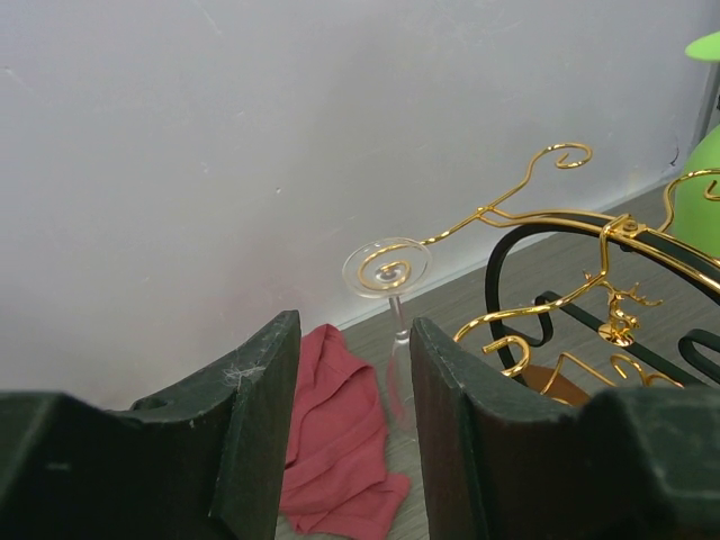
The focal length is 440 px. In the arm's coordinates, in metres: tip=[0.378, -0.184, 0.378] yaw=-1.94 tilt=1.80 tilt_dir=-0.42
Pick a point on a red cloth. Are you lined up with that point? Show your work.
Red cloth: at (341, 492)
Spot straight below the gripper: below the picture
Gap right in the picture ~ -0.095 m
Gap up in the picture ~ 0.115 m
Picture right, in the arm's axes = (cos(yaw), sin(yaw)) = (cos(-1.94), sin(-1.94)) = (-0.361, -0.933)
Picture up, in the arm's axes = (-sin(yaw), cos(yaw)) = (0.933, -0.361)
Move = gap right * picture right + gap up * picture up = -0.095 * (-0.361, -0.933) + 0.115 * (0.933, -0.361) = (0.142, 0.047) m
New position = tip + move = (0.378, -0.184) + (0.142, 0.047) = (0.520, -0.137) m
Length of the move = sqrt(0.142**2 + 0.047**2) = 0.150 m
Lined up (within 0.02 m)? 0.150 >= 0.02, so no
